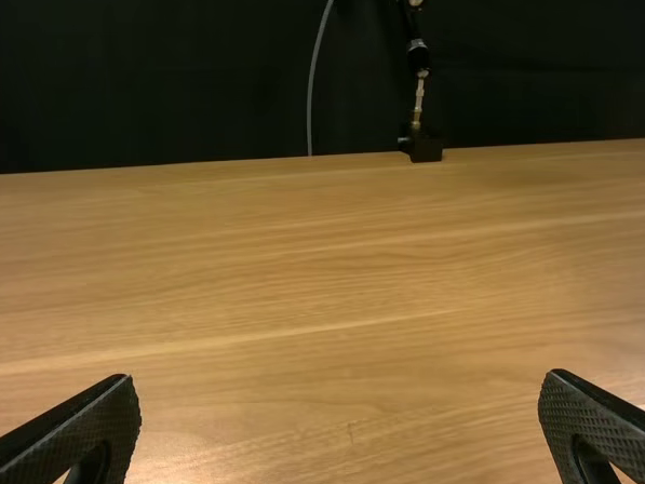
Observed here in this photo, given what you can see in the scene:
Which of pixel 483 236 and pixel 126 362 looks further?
pixel 483 236

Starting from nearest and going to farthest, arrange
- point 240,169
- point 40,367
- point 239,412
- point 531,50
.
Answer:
point 239,412 < point 40,367 < point 240,169 < point 531,50

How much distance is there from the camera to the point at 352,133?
2.244ft

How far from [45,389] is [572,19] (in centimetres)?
84.4

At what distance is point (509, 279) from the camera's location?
14.50 inches

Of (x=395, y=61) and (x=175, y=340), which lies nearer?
(x=175, y=340)

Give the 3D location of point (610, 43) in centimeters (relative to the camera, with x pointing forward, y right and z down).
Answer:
(70.4, 49.2, -33.8)

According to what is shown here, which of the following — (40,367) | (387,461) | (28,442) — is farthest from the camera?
(40,367)

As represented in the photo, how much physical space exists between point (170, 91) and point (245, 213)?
0.268 metres

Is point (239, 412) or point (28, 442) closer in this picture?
point (28, 442)

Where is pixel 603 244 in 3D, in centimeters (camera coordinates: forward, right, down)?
(41.9, 28.5, 0.3)

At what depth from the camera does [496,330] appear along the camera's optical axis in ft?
1.034

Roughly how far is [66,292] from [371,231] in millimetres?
279

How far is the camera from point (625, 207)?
487 millimetres

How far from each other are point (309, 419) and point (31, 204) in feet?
1.365

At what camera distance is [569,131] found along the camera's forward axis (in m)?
0.772

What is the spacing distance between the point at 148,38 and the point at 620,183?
25.95 inches

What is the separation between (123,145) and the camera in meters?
0.629

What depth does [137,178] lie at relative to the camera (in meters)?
0.539

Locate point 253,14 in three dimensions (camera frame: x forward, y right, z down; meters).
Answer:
(0.582, -0.095, -0.313)

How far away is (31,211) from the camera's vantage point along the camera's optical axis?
1.520ft

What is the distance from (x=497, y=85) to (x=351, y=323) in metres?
0.578

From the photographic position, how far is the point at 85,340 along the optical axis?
0.303 metres
